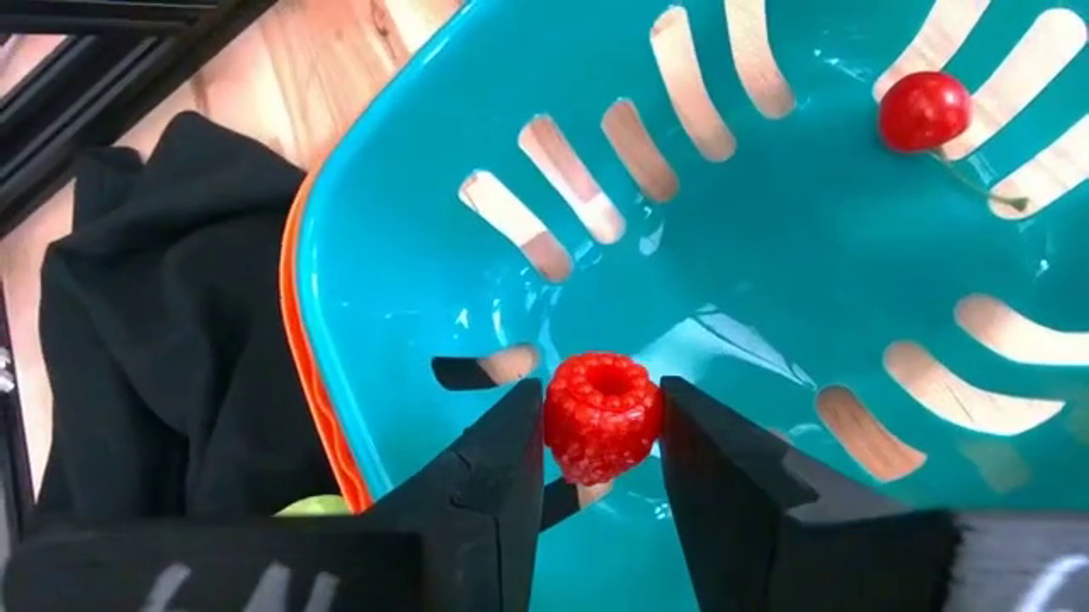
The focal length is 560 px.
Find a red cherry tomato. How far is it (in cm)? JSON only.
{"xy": [921, 111], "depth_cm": 17.5}
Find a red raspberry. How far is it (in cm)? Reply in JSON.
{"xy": [599, 413], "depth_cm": 9.8}
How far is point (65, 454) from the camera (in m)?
0.25
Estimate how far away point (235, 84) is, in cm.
31.6
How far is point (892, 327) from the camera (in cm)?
18.1
